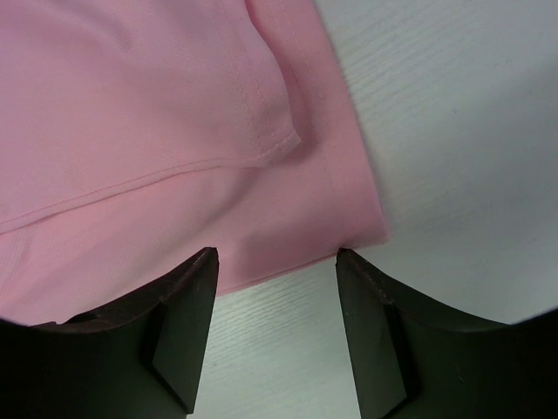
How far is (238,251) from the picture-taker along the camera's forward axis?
168mm

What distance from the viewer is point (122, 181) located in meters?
0.165

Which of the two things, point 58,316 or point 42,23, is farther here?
point 58,316

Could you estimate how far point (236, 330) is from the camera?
179mm

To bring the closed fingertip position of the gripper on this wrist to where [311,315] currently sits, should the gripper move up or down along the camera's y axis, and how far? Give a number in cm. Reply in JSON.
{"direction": "down", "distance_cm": 3.3}

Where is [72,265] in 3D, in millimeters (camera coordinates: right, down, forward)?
(-106, 30, 178)

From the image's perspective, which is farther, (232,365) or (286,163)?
(232,365)

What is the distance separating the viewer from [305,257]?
16.6 centimetres

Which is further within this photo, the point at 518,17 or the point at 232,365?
the point at 232,365

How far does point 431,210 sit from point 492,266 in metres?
0.040

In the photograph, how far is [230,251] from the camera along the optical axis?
6.63 inches

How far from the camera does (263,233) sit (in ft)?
0.540

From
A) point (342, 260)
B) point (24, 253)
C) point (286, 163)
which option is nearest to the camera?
point (342, 260)

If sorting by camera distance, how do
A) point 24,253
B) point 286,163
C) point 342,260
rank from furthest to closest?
point 24,253, point 286,163, point 342,260

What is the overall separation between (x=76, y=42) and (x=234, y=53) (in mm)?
74

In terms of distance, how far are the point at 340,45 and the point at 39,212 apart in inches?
6.56

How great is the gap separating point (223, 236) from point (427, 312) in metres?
0.109

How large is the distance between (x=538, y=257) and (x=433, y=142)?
0.074m

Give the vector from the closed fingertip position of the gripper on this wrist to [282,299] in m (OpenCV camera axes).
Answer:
(0.003, 0.025, 0.023)

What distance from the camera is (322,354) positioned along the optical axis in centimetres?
17.7

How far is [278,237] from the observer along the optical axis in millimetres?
164

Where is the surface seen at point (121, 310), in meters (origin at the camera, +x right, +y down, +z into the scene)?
(-0.037, 0.024, 0.081)

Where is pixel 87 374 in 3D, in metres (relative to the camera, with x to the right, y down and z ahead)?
(-0.030, 0.027, 0.054)

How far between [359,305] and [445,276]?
3.11 inches

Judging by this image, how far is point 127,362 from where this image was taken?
0.211 feet

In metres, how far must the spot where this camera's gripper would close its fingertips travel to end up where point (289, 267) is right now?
0.021

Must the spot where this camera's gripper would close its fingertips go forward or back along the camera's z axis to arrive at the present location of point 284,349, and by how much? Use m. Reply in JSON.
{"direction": "forward", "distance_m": 0.030}
